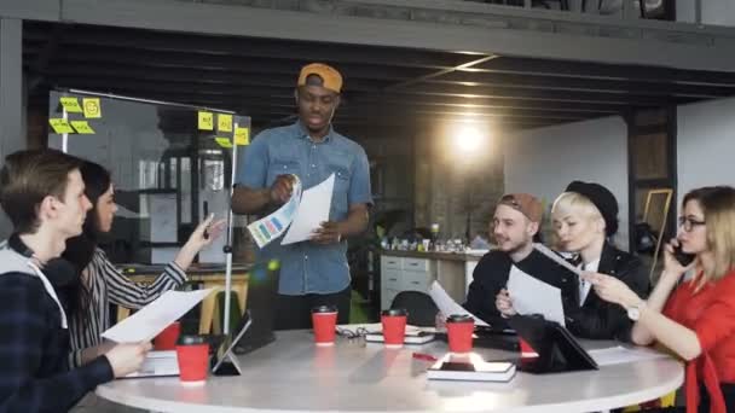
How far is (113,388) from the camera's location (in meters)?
2.01

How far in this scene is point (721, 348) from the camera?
2.48m

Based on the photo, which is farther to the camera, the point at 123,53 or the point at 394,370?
the point at 123,53

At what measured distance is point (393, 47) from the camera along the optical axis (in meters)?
5.04

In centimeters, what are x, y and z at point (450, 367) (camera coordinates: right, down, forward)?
(21, 40, 209)

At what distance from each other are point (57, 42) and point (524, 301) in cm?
382

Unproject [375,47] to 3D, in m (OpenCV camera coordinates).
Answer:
(0.05, -1.00, 5.25)

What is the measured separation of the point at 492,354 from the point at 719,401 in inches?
25.6

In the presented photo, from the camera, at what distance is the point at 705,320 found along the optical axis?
93.9 inches

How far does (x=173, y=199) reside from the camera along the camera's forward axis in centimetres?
759

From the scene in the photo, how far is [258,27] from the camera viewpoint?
15.2 ft

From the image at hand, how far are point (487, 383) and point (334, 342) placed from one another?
845 mm

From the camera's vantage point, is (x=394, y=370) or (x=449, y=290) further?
(x=449, y=290)

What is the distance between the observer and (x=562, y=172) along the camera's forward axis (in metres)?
9.41

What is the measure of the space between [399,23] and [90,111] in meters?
2.00

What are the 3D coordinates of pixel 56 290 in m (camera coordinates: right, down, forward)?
(-0.82, 0.22, 2.21)

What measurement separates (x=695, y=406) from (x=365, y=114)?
6.28 m

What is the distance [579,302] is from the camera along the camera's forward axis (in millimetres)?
2930

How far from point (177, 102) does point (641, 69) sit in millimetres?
3966

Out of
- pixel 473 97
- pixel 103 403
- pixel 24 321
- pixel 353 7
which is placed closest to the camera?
pixel 24 321

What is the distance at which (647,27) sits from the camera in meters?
5.74

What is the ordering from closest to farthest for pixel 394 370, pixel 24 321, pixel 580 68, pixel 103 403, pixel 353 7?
pixel 24 321 → pixel 394 370 → pixel 103 403 → pixel 353 7 → pixel 580 68
